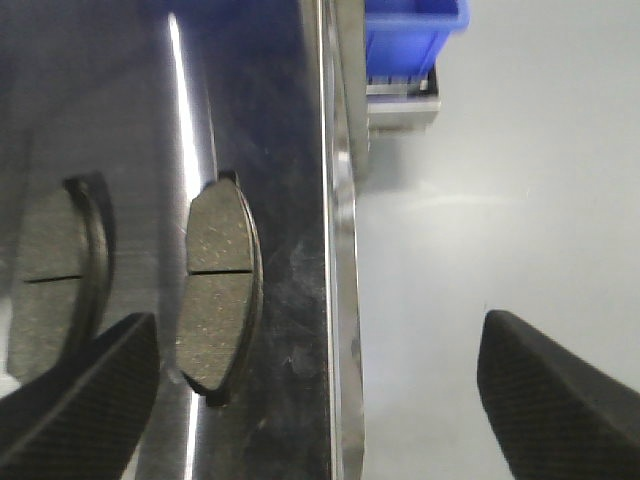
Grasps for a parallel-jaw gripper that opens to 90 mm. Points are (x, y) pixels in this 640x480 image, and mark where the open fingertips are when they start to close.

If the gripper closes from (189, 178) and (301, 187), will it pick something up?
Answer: No

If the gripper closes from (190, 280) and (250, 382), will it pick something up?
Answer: No

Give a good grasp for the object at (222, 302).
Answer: [[168, 279], [282, 282]]

